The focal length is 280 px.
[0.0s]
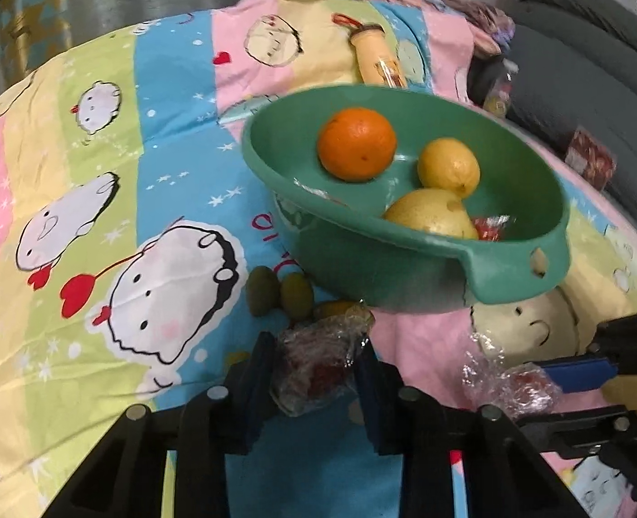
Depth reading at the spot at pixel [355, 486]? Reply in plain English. Close to 9.1 centimetres.
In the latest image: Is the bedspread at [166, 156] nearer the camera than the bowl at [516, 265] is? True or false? false
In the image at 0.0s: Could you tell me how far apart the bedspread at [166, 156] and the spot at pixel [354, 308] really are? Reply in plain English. My estimate is 29.2 centimetres.
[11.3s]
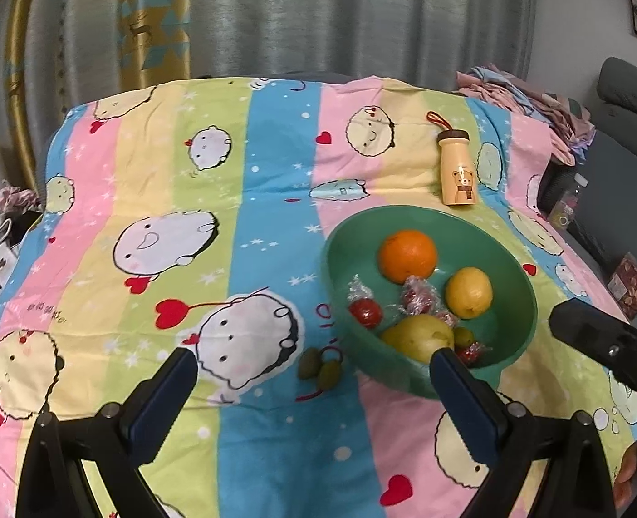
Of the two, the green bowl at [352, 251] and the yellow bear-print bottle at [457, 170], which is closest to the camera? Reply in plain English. The nearer one is the green bowl.
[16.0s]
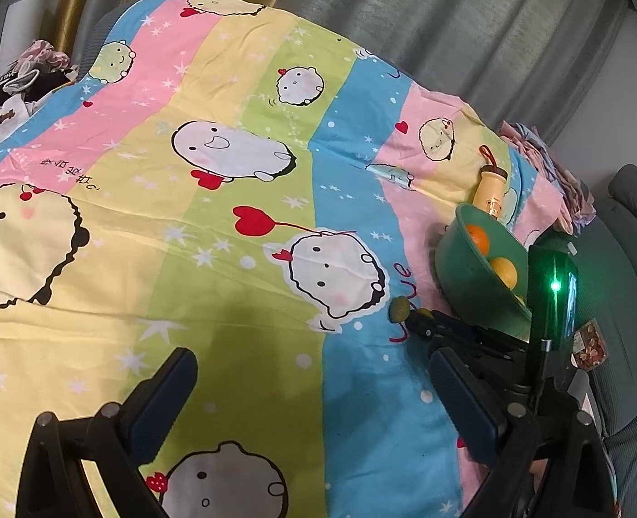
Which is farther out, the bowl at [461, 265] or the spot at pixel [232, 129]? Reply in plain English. It would be the spot at pixel [232, 129].
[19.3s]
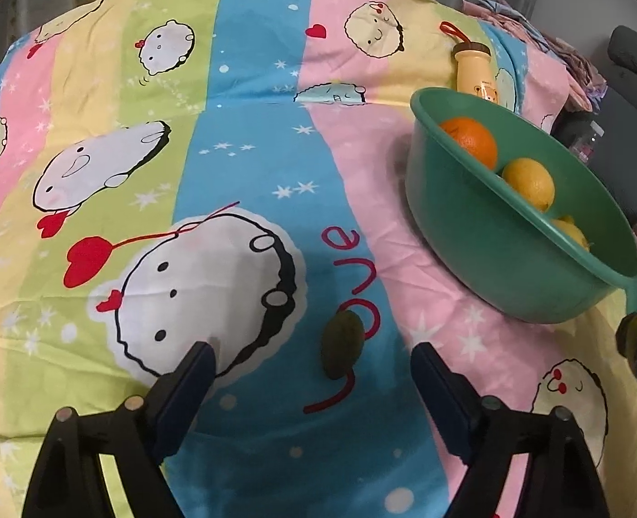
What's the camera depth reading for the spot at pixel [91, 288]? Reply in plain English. 12.1 centimetres, roughly.
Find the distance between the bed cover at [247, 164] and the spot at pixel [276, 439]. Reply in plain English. Around 18.6 centimetres, point to point.
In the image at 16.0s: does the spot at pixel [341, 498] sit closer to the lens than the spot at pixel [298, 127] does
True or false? true
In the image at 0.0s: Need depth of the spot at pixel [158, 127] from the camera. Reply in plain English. 32.3 centimetres or so.
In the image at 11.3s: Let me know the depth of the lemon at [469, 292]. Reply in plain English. I'd say 24.9 centimetres.
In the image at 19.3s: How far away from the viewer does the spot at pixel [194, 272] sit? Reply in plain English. It's 13.8 centimetres away.
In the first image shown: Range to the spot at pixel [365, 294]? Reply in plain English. Close to 12.8 centimetres.
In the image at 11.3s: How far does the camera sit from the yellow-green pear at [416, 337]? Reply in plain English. Close to 19.8 centimetres.
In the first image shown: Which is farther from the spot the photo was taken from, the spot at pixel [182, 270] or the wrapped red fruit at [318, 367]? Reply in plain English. Probably the spot at pixel [182, 270].
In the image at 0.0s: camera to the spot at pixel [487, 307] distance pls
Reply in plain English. It's roughly 14.9 centimetres from the lens.
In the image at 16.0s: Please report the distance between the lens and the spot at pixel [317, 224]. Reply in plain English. It's roughly 28.9 centimetres from the lens.
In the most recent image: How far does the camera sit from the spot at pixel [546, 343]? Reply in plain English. It's roughly 13.2 centimetres from the lens.
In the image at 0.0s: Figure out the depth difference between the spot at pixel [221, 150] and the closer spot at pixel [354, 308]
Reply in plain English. That's about 14.6 centimetres.
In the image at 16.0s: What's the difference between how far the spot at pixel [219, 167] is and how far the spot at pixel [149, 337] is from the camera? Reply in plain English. About 14.6 centimetres.
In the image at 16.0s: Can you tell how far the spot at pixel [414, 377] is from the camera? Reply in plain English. The spot at pixel [414, 377] sits about 20.6 centimetres away.
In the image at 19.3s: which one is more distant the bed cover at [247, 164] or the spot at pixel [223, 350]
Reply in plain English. The bed cover at [247, 164] is more distant.
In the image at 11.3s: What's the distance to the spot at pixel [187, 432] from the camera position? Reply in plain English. The depth is 17.2 centimetres.
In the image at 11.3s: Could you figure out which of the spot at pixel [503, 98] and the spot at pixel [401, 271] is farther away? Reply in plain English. The spot at pixel [503, 98] is the farther one.
